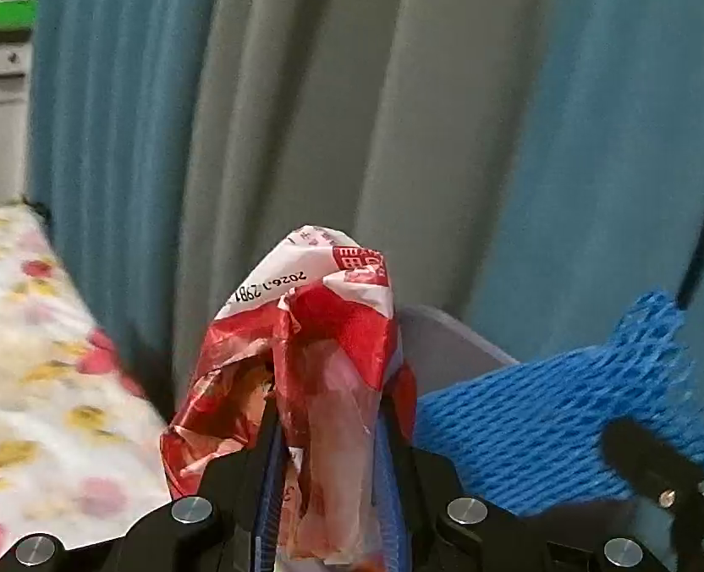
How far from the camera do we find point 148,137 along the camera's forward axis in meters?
0.503

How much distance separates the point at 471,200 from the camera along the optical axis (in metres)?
0.389

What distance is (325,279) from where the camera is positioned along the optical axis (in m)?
0.114

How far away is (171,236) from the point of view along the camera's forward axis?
21.18 inches

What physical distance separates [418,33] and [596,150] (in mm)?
149

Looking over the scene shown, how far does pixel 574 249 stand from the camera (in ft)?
1.128

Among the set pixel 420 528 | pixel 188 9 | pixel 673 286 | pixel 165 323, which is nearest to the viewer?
pixel 420 528

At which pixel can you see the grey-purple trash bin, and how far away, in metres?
[447,342], 0.404 metres

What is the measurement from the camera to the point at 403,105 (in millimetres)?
364

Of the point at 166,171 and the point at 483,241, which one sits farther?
the point at 166,171

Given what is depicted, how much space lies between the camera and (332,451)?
0.381ft

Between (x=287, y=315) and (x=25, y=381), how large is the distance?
272mm

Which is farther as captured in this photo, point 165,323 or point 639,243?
point 165,323

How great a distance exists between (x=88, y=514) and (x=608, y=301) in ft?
1.122

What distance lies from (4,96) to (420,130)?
3.748ft

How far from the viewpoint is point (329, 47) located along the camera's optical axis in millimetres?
387

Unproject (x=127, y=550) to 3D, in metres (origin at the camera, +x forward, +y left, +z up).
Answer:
(0.065, 0.034, -0.040)

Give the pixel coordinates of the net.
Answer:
(557, 418)

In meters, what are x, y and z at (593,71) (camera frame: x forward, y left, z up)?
(0.306, -0.168, 0.147)
